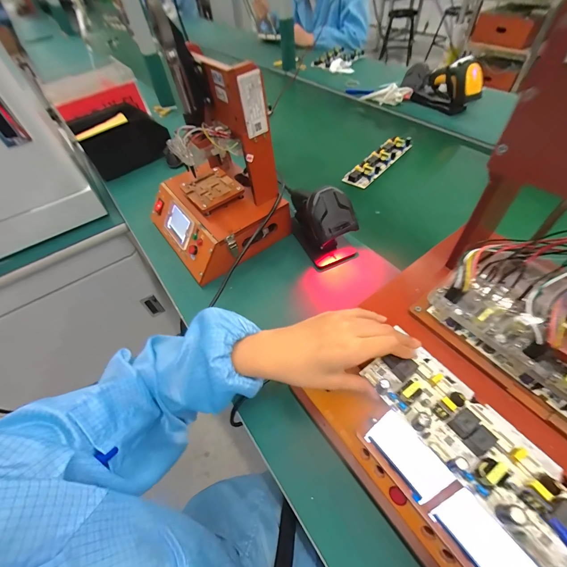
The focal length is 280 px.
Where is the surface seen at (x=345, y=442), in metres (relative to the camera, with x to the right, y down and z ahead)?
(0.071, 0.182, 0.324)

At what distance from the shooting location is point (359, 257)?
1.679ft

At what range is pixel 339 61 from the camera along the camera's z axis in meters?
1.137

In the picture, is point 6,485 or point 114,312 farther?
point 114,312

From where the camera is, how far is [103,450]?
256mm

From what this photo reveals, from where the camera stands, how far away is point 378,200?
645 millimetres

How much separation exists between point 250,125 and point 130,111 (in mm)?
593

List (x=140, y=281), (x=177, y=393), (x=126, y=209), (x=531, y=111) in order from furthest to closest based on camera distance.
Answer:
(x=140, y=281), (x=126, y=209), (x=177, y=393), (x=531, y=111)

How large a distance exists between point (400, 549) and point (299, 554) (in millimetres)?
137

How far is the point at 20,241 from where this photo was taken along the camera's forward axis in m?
0.701

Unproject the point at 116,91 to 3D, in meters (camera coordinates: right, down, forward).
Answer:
(-0.487, -0.561, 0.829)

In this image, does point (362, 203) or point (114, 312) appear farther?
point (114, 312)

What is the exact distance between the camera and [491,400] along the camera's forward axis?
27.5cm

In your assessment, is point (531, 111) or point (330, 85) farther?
point (330, 85)

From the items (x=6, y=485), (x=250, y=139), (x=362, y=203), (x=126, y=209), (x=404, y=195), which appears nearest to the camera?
(x=6, y=485)

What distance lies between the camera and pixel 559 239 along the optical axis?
260 mm

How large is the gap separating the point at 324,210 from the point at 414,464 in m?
0.345

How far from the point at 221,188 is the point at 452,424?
0.507 meters

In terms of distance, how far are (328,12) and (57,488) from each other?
6.643 ft

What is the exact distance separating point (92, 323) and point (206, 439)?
566mm

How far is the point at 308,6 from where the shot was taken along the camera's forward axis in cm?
154.8

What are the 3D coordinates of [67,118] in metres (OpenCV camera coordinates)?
(-0.620, -0.474, 0.816)

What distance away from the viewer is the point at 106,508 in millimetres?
207
